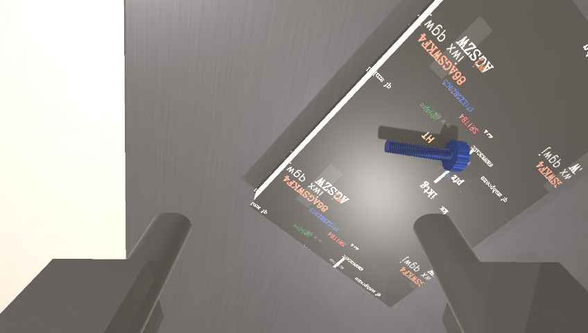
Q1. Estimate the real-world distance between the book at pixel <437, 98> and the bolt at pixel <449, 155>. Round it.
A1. ~0.03m

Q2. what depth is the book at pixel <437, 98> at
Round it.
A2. ~0.19m

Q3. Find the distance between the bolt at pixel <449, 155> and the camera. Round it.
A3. ~0.20m

